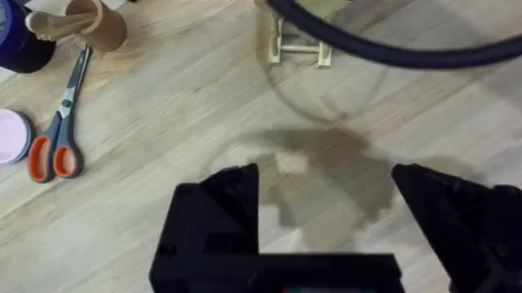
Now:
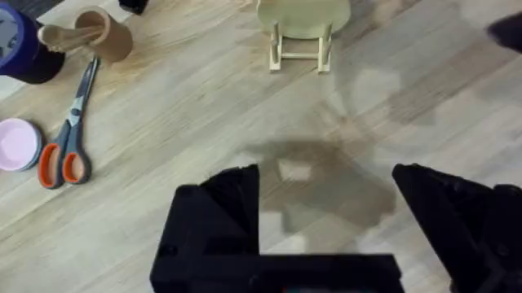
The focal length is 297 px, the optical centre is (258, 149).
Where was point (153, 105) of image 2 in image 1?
[148, 97]
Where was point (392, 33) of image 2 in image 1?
[396, 27]
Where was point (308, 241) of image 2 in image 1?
[306, 238]
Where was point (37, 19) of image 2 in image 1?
[26, 4]
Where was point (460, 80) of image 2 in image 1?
[463, 76]
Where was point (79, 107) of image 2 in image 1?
[70, 98]
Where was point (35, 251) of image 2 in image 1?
[25, 245]
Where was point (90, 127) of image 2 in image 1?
[83, 119]
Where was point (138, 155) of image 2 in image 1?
[132, 149]
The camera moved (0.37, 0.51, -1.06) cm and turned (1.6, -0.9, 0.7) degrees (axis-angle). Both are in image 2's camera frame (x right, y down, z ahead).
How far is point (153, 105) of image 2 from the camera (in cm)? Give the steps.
In image 1: (148, 97)
Lens distortion: small
Without the rotation = (148, 97) rotated by (-1.6, 0.9, -0.7) degrees = (153, 107)
Parallax in y = 107 - 105 = 2 px, too small to triangulate
Estimated depth ≈ 44.5 cm
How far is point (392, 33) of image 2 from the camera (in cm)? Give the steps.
In image 1: (396, 27)
Lens distortion: small
Without the rotation = (396, 27) rotated by (-1.6, 0.9, -0.7) degrees = (399, 34)
Parallax in x = 399 - 392 = 7 px, too small to triangulate
Estimated depth ≈ 41.9 cm
